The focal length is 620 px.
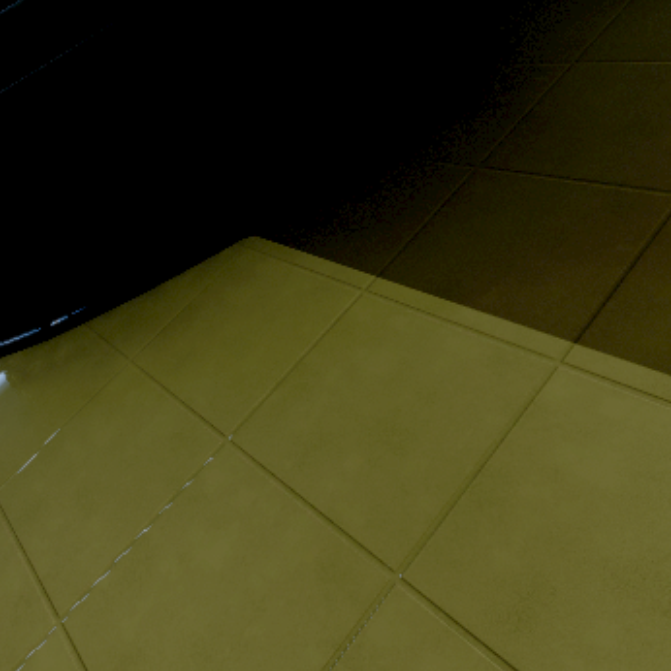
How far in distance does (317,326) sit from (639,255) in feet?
2.30

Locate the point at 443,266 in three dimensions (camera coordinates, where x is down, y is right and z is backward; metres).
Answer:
(-0.17, 0.25, -1.54)

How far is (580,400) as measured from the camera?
1199 millimetres

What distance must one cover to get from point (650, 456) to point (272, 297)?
947 millimetres

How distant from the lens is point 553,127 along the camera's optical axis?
1746 millimetres

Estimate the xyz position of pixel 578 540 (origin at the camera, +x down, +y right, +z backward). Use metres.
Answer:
(0.30, 0.36, -1.05)

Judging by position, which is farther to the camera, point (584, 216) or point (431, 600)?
point (584, 216)

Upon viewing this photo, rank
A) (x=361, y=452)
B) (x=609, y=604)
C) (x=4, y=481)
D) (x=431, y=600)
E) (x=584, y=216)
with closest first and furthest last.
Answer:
(x=609, y=604)
(x=431, y=600)
(x=361, y=452)
(x=584, y=216)
(x=4, y=481)

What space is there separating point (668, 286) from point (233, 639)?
1.04 meters

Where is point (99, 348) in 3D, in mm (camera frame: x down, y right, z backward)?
(35, -738, -1844)

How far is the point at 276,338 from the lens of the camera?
5.21 feet

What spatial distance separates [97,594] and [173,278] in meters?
0.99

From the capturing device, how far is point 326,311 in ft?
5.21

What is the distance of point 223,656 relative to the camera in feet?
3.63

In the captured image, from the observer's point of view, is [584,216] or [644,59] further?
[644,59]

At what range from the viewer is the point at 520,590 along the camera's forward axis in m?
1.03

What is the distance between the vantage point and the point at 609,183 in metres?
1.53

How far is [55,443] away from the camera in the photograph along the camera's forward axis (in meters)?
1.63

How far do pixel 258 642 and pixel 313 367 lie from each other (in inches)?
23.2

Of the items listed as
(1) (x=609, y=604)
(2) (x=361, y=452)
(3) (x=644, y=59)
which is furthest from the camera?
(3) (x=644, y=59)

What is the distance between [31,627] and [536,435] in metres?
1.08

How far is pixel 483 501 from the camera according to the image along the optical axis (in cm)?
114

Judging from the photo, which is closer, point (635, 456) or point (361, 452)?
point (635, 456)
